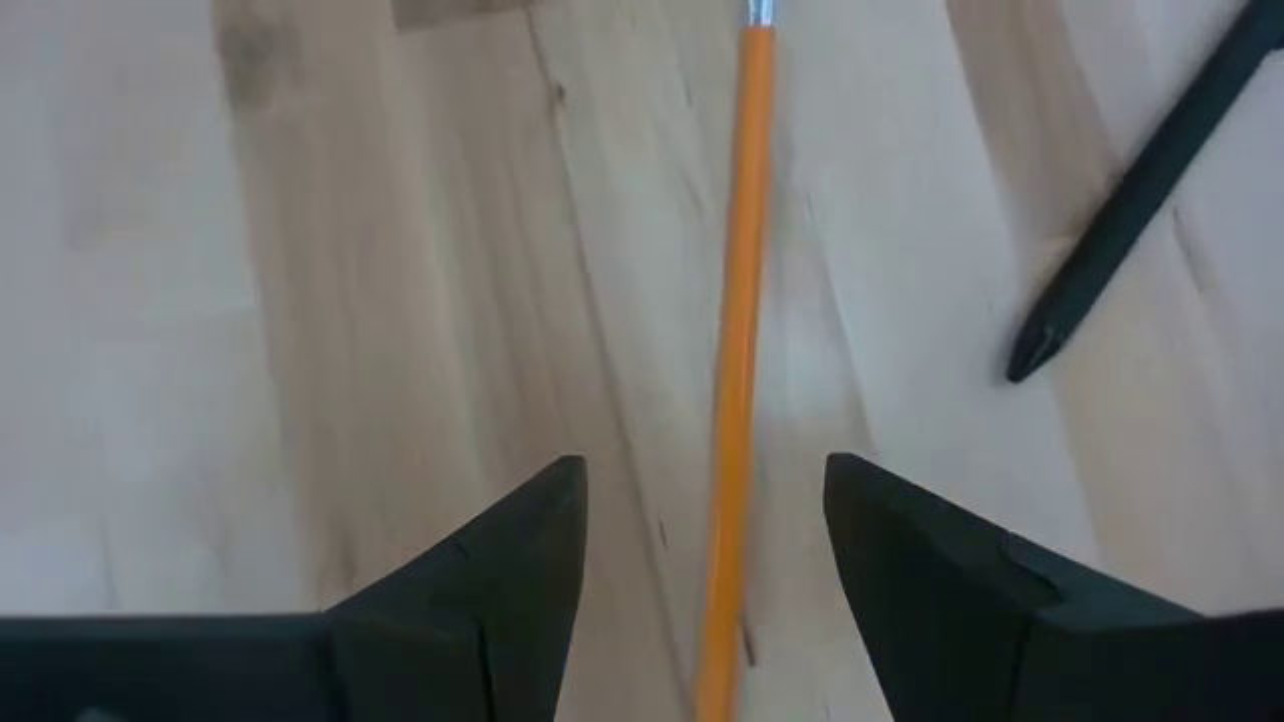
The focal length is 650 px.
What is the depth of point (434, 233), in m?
0.152
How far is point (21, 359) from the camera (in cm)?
15.0
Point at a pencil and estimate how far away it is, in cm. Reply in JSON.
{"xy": [737, 362], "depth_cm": 14.7}
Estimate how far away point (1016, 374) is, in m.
0.144
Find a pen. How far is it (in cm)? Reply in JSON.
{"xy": [1150, 171], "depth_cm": 14.6}
